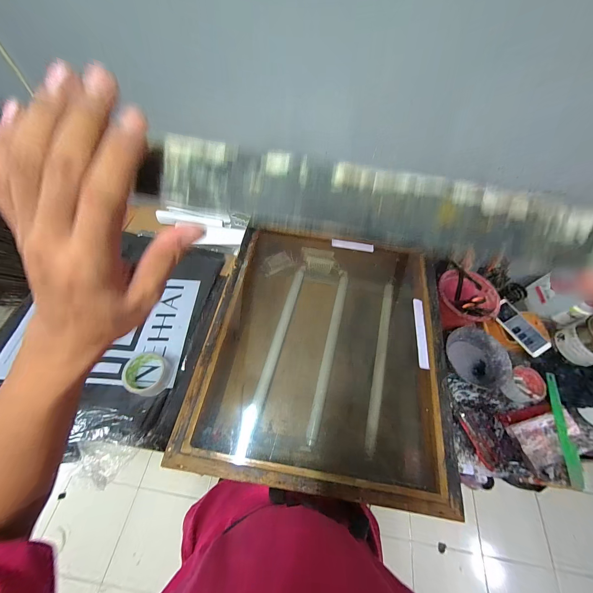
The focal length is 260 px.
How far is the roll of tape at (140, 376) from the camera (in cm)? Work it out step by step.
Endpoints: (121, 374), (170, 374)
True size ≈ 11.3 cm
Size in the image = 170 − 121 = 49 px
Depth = focal length × true size / size in the image = 260 × 11.3 / 49 = 60.0 cm
